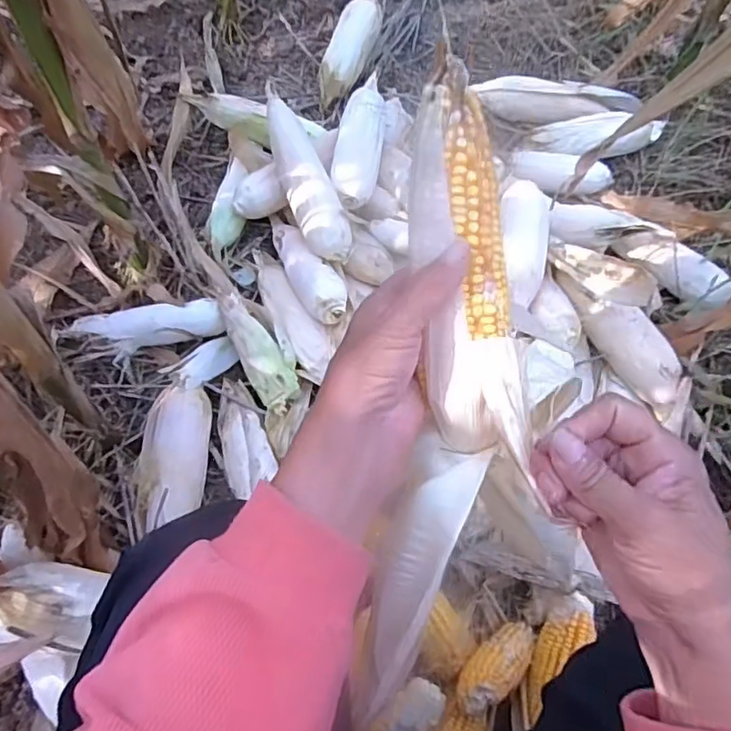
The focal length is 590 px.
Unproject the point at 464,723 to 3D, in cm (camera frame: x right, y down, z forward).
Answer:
(9.6, 34.8, 58.6)

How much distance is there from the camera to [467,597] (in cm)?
65.8

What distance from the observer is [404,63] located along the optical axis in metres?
1.01

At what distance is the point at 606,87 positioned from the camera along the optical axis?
962mm

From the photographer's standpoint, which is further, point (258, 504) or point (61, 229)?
point (61, 229)

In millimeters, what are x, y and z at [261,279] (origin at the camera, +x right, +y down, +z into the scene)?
(-148, -123, 822)

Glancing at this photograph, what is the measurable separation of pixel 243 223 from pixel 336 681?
0.69 meters

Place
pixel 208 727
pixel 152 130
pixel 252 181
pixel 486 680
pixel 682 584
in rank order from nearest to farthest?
pixel 208 727 < pixel 682 584 < pixel 486 680 < pixel 252 181 < pixel 152 130

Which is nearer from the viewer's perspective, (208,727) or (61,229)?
(208,727)

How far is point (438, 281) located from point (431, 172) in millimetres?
63

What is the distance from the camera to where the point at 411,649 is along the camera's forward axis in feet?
1.13

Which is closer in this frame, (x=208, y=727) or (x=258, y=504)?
(x=208, y=727)

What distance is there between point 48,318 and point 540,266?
654 millimetres

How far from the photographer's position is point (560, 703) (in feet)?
1.38

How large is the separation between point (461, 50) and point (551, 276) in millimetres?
568

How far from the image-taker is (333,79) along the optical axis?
3.086ft

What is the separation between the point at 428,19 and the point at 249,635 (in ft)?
3.73

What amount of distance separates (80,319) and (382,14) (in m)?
0.74

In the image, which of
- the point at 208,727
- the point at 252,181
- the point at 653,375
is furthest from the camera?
the point at 252,181

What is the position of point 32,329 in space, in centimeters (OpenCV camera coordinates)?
(-27.7, -3.0, 48.0)

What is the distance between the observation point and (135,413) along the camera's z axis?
745 millimetres

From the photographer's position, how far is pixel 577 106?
3.149ft

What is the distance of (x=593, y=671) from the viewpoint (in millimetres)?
423
